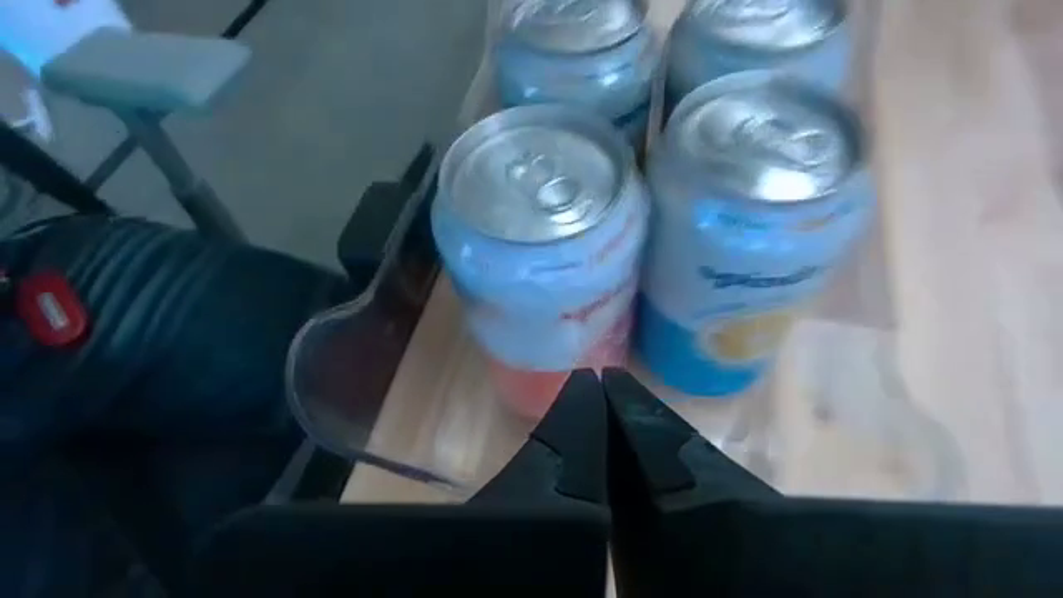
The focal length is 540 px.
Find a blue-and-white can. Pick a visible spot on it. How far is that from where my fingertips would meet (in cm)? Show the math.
Where the fingertips would meet: pixel (592, 396), depth: about 10.9 cm
Blue-and-white can: pixel (761, 190), depth: about 14.7 cm
Ahead = object depth - fingertip depth = 14.7 - 10.9 = 3.8 cm
Right of the fingertips: about 5.0 cm
Down from the fingertips: about -5.0 cm
Straight-line distance = sqrt(ahead^2 + right^2 + down^2) = sqrt(3.8^2 + 5.0^2 + (-5.0)^2) = 8.0 cm
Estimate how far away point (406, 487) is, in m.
0.234
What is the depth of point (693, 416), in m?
0.242
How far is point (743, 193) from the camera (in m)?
0.147
